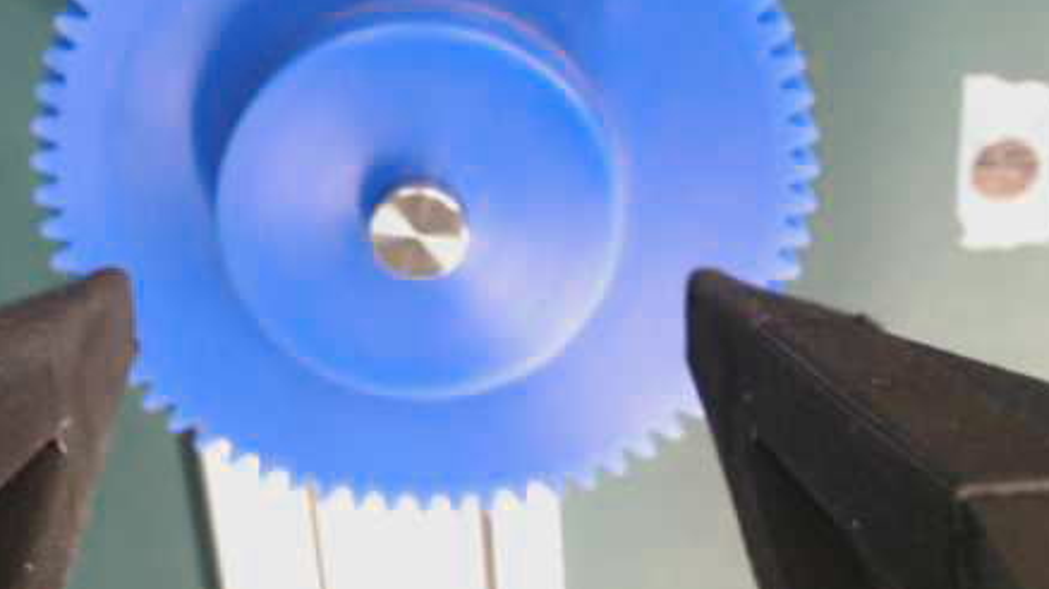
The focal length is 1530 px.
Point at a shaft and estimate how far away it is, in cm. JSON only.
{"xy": [422, 233], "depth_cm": 18.4}
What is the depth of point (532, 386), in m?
0.207
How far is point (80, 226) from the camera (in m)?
0.199
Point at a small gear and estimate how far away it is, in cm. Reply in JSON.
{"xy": [427, 142], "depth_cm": 18.4}
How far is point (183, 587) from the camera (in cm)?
30.3
